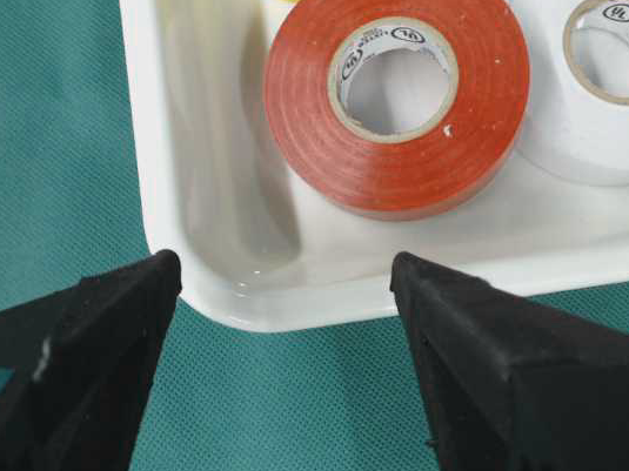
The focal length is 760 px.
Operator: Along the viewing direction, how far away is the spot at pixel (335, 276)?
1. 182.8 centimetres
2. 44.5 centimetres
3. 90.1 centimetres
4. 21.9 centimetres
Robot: 4.
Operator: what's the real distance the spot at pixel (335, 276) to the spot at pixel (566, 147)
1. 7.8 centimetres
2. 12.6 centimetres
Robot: 1.
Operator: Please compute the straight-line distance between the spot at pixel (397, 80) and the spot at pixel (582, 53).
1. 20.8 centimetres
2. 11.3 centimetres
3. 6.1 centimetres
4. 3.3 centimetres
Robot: 3.
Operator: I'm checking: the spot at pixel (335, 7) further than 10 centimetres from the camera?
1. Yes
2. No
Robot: 1.
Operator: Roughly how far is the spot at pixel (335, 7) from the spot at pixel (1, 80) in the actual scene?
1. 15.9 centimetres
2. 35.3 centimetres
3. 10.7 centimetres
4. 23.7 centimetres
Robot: 3.
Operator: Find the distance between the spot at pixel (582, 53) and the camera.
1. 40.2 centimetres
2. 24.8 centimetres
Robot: 2.
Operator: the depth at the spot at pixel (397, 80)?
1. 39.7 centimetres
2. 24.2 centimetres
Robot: 2.
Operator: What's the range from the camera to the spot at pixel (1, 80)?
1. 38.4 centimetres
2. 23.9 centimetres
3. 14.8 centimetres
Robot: 2.
